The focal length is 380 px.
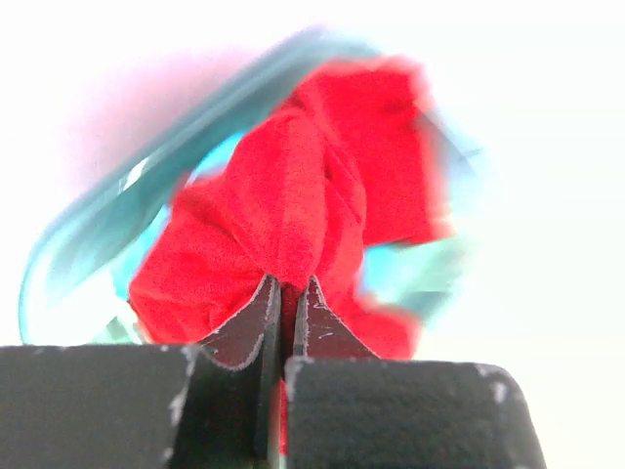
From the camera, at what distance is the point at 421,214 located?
0.350 meters

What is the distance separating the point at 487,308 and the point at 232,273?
28.9 cm

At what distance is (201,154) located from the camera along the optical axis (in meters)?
0.311

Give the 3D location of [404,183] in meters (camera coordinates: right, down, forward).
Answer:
(0.084, -0.048, 0.344)

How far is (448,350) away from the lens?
36.2cm

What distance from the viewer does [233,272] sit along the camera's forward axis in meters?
0.188

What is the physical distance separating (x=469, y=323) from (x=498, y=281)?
0.178ft

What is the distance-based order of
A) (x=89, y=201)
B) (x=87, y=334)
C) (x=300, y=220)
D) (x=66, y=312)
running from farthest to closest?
1. (x=87, y=334)
2. (x=66, y=312)
3. (x=89, y=201)
4. (x=300, y=220)

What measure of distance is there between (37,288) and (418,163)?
0.312 m

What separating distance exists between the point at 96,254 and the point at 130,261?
2.7cm

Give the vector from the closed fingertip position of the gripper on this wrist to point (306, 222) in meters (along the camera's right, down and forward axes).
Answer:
(0.004, -0.023, 0.001)

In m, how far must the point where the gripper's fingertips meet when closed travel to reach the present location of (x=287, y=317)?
0.045

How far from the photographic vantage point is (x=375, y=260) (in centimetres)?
35.9

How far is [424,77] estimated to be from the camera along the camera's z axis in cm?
32.3

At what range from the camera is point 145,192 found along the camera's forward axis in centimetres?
29.2

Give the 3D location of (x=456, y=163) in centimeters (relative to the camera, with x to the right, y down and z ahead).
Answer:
(13.8, -7.0, 36.2)

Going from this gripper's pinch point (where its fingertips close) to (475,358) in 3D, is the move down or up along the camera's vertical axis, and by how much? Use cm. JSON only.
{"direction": "down", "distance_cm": 9.9}

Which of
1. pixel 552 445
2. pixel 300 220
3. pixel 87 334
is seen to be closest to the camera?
pixel 300 220

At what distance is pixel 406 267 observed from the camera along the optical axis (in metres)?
0.365

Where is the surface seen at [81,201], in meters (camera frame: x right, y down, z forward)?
(-0.158, -0.024, 0.261)

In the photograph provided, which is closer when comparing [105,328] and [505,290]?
[105,328]

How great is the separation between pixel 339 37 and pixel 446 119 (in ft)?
0.380

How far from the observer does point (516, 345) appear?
37.2cm

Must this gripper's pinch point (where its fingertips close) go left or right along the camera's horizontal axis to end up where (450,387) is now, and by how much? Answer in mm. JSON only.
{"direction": "right", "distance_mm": 18}

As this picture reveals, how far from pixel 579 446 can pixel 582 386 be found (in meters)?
0.055

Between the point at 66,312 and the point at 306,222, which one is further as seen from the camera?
the point at 66,312
